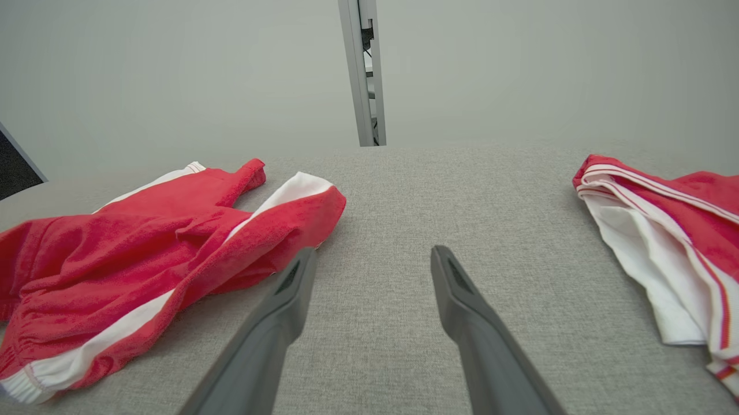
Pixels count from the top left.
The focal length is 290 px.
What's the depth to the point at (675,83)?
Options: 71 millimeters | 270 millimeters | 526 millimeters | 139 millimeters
526 millimeters
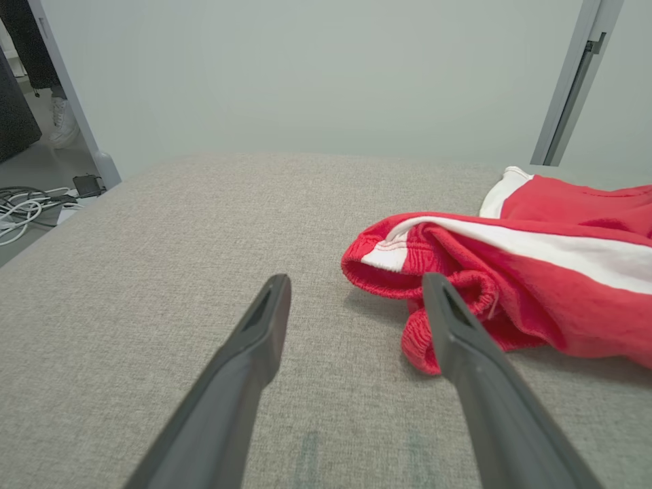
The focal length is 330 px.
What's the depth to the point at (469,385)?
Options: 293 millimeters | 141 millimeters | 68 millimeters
68 millimeters
